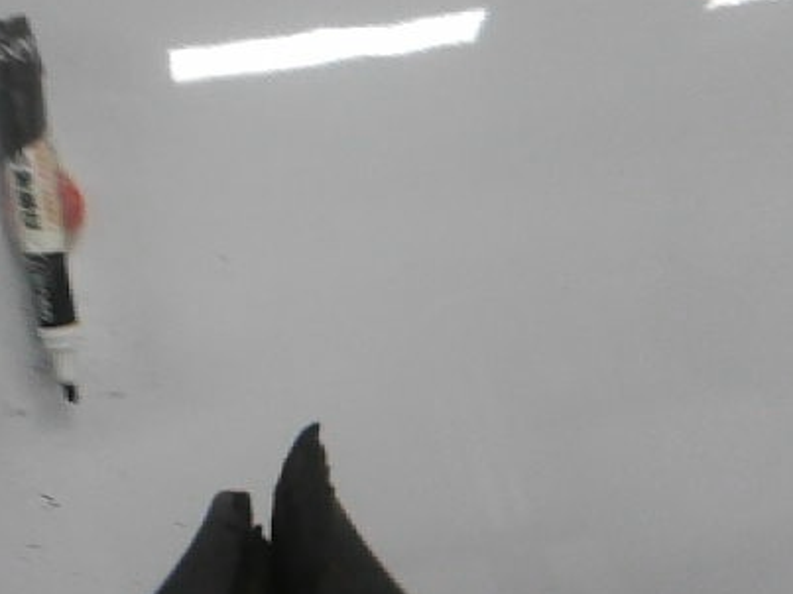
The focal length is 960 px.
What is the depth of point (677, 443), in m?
0.435
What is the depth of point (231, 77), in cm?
37.1
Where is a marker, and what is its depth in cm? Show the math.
Pixel: (44, 197)
Opposite edges: (8, 21), (74, 361)
Size in pixels = sqrt((74 - 8)**2 + (361 - 21)**2) = 346 px
Physical size ~ 12.2 cm
Distance = focal length * physical size / size in pixels = 960 * 12.2 / 346 = 33.8 cm
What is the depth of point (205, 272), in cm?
38.7
